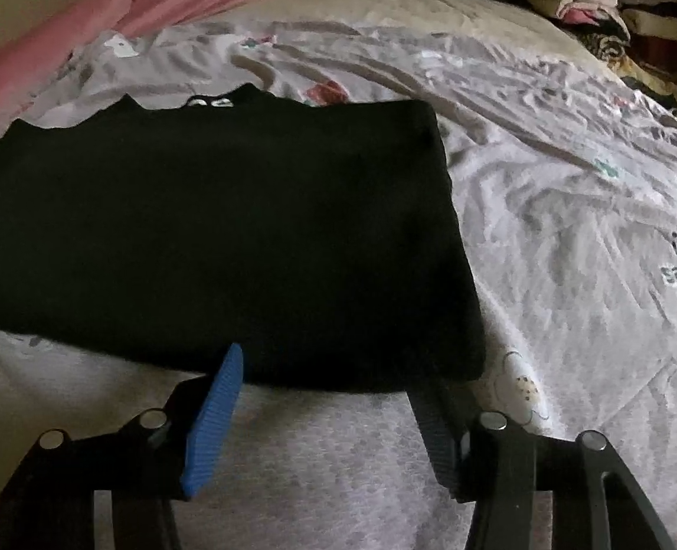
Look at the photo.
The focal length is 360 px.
(1) If you measured from the camera, how much farther would point (389,251) be than point (349,449)?
Solution: 4.1 centimetres
(2) If you measured from the camera, how much farther would point (407,13) be than point (244,221)?
Solution: 56.4 centimetres
(3) If you measured from the camera, how much farther would point (418,37) be than point (124,398)?
Solution: 33.0 centimetres
